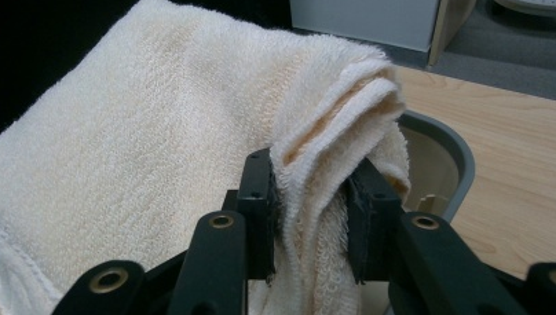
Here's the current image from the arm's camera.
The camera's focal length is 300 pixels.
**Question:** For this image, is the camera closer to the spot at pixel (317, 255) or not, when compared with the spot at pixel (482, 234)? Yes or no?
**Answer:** Yes.

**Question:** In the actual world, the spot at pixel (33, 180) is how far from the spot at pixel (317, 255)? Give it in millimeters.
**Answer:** Straight line: 123 mm.

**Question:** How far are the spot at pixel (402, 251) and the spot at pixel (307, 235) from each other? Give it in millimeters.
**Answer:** That's roughly 23 mm.

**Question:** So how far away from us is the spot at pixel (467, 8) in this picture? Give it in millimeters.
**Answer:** Its depth is about 1409 mm.

